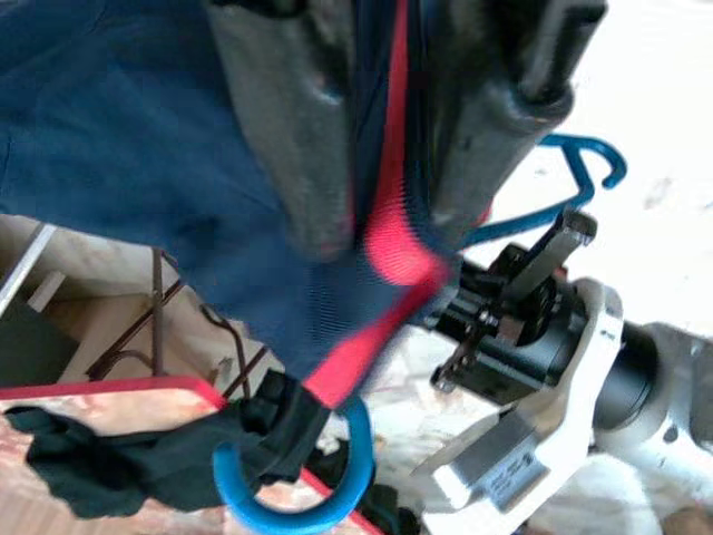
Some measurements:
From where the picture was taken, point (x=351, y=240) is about 85 millimetres away.
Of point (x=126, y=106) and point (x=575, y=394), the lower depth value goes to point (x=126, y=106).
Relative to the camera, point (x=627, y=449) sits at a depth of 184 millimetres.
